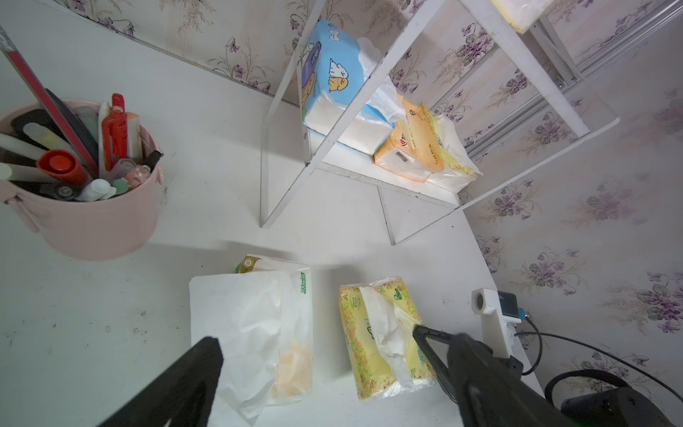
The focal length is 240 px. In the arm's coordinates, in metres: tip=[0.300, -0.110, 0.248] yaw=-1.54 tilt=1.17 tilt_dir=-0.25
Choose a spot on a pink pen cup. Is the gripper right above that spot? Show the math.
Pink pen cup: at (91, 221)
Going straight down, the gripper lands at: (215, 373)
Offset right in the picture ≈ -0.133 m
Offset up in the picture ≈ 0.088 m
Picture right, in the arm's axes = (cos(yaw), sin(yaw)) = (cos(-1.54), sin(-1.54)) = (0.031, -1.000)
Picture up, in the arm's axes = (-sin(yaw), cos(yaw)) = (1.000, 0.031)
Move = offset right · picture right + offset up · picture up = -0.133 · (0.031, -1.000) + 0.088 · (1.000, 0.031) = (0.084, 0.136) m
Goal = tip + move = (0.300, -0.110) + (0.084, 0.136) = (0.384, 0.026) m
Distance to move = √(0.084² + 0.136²) = 0.160 m
Lined up (within 0.02 m)? 0.160 ≥ 0.02, so no
